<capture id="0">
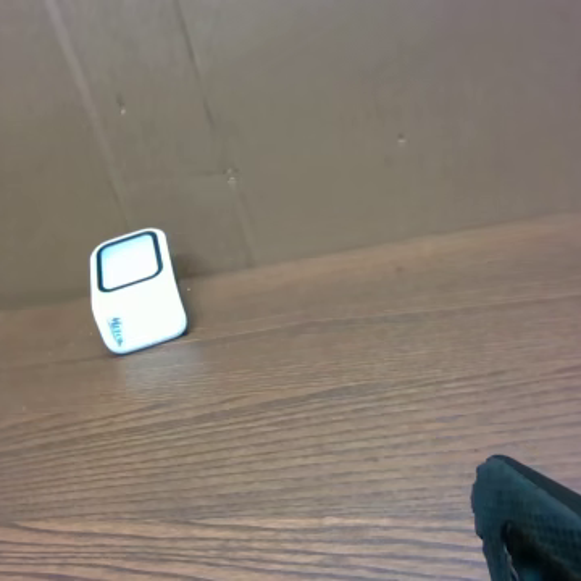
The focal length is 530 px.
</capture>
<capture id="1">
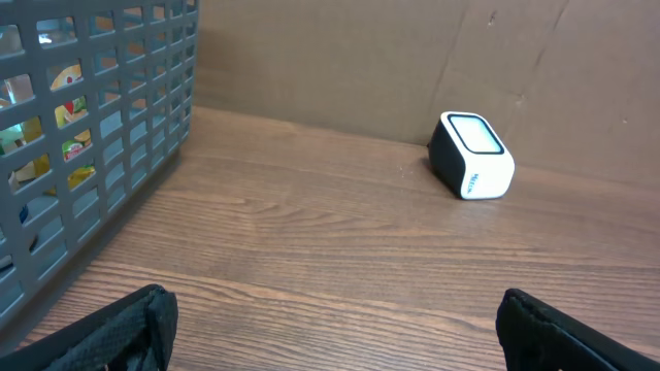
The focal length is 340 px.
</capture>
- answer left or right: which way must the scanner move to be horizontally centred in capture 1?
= left
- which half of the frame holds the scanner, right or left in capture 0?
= left
